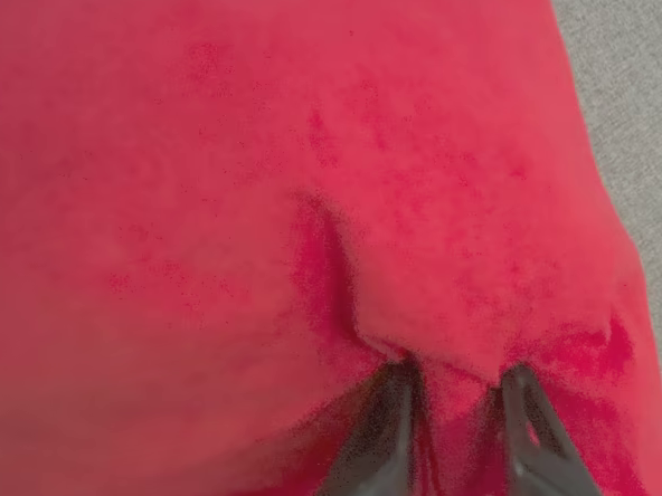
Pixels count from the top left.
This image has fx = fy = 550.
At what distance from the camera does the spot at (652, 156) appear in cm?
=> I'd estimate 17.1 centimetres.
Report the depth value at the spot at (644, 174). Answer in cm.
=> Close to 16.9 centimetres.
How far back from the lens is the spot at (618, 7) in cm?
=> 18.1 centimetres from the camera.
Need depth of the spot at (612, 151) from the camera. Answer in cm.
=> The camera is 16.8 centimetres from the spot at (612, 151).
